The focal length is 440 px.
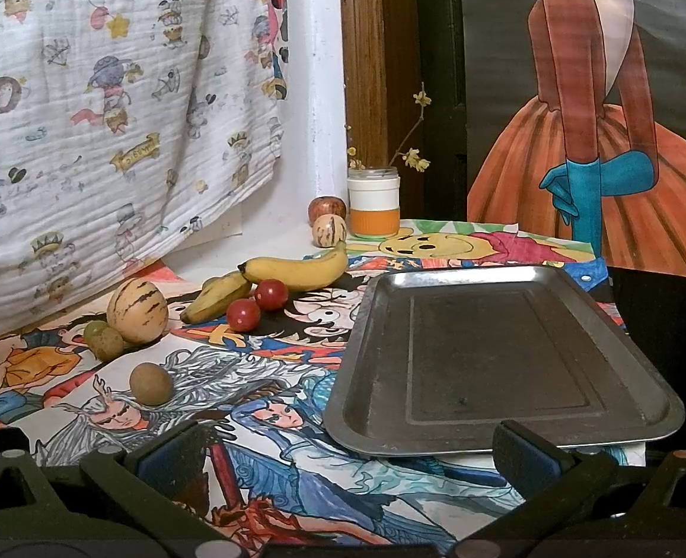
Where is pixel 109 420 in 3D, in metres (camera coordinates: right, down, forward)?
(-0.146, 0.085, 0.238)

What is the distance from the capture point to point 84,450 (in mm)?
202

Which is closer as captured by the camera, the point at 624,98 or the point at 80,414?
the point at 80,414

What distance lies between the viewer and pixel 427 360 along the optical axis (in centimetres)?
30.8

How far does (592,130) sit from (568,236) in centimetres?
23.9

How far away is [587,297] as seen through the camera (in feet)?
1.141

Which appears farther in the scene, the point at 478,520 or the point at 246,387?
the point at 246,387

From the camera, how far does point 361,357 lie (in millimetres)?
303

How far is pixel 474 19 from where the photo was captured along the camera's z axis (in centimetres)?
81.2

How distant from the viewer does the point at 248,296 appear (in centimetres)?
43.3

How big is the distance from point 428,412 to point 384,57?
2.217 ft

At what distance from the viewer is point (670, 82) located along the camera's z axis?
0.661 meters

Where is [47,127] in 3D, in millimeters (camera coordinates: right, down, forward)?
(-278, -149, 331)

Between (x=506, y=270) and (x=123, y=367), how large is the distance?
0.384 metres

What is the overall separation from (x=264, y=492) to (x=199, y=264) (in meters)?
0.446

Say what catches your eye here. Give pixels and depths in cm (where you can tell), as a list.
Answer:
- orange dress [599,146]: 77.9 cm
- metal tray [498,365]: 29.0 cm
- small striped fruit [329,230]
- printed cloth [48,86]: 32.1 cm

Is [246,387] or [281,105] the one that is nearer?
[246,387]

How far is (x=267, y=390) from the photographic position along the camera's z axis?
271 mm
